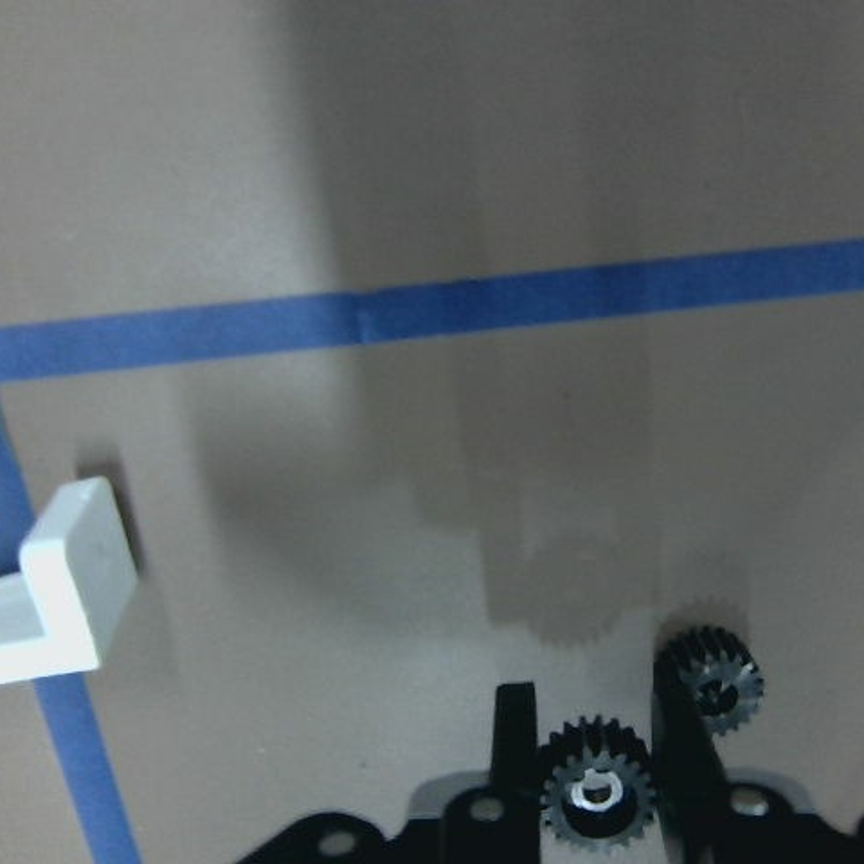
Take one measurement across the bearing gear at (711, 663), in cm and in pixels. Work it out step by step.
Physical size ≈ 2.2 cm
Endpoints: (690, 630), (747, 720)
Size in pixels = √((747 − 690)² + (720 − 630)²) = 107 px
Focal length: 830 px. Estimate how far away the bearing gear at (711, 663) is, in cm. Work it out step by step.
Distance = focal length × physical size ÷ size in pixels = 830 × 2.2 ÷ 107 = 17.1 cm
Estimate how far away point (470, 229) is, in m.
0.149
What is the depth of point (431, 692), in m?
0.180
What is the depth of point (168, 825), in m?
0.183
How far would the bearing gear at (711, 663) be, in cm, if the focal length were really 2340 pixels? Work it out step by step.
Distance = focal length × physical size ÷ size in pixels = 2340 × 2.2 ÷ 107 = 48.1 cm
